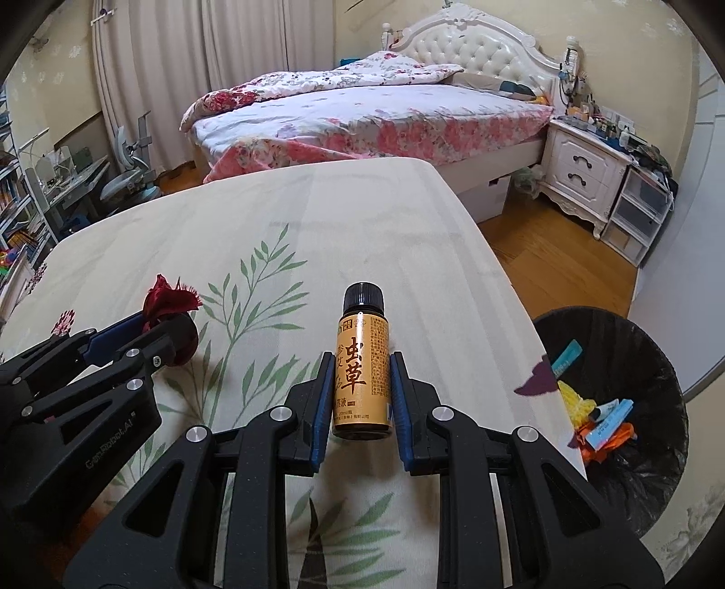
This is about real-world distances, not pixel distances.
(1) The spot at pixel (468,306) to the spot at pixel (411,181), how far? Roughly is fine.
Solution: 176 millimeters
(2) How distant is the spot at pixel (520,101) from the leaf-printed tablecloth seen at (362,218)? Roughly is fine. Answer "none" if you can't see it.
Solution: 1644 millimeters
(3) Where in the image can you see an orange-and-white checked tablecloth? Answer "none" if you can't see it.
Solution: none
